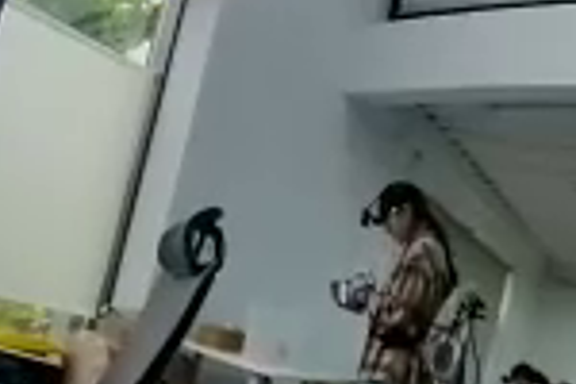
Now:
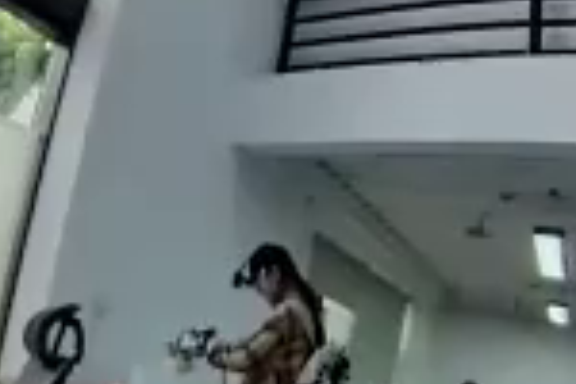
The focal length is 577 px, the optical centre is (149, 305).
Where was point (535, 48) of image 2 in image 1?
out of view
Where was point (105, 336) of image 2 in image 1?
[217, 277]
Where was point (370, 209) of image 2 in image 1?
[476, 167]
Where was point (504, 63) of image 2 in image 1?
out of view
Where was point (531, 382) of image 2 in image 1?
out of view
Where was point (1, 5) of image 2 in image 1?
out of view
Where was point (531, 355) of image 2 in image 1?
out of view
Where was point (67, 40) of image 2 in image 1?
out of view
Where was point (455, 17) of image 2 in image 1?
out of view
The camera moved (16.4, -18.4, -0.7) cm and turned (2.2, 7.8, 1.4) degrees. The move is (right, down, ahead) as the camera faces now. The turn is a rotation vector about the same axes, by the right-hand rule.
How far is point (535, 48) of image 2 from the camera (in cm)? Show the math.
Same point in image 1: out of view, so can't triangulate
Depth ≈ 245.9 cm
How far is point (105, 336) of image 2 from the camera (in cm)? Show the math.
Same point in image 1: (217, 277)
Lens distortion: small
Without the rotation = (217, 277) rotated by (-2.2, -7.8, -1.4) degrees = (138, 299)
Disparity in y = 299 - 336 = -37 px
Pixels from centre = 299 - 305 = -6 px
Depth = (focal length · move down - pixels from centre · move ahead) / disparity = (577 · (-18.4) - (-6) · (-0.7)) / (-37) = (-10616.8 - 4.2) / (-37) = -10621 / (-37) = 287.1 cm
